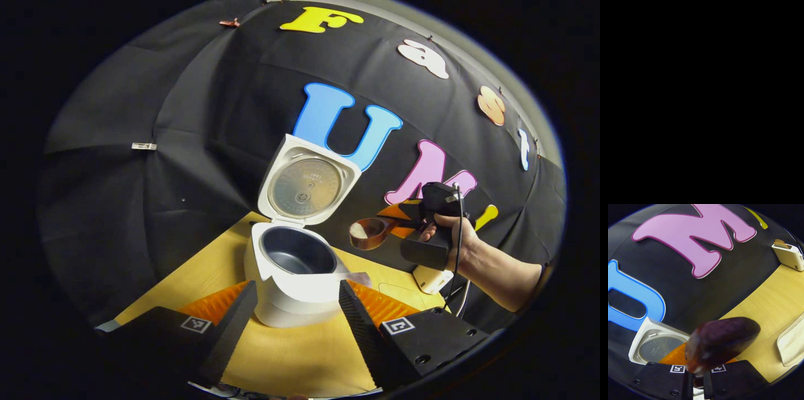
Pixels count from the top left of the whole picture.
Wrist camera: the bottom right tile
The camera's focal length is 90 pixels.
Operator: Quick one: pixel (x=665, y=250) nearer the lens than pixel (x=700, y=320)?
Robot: yep
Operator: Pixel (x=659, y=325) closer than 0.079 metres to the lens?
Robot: nope
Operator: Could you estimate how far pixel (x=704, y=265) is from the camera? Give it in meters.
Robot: It's about 0.247 metres away.
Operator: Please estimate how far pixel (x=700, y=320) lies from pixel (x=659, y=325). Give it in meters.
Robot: Estimated: 0.260 metres.
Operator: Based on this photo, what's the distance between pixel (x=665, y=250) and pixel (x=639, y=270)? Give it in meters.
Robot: They're about 0.095 metres apart.
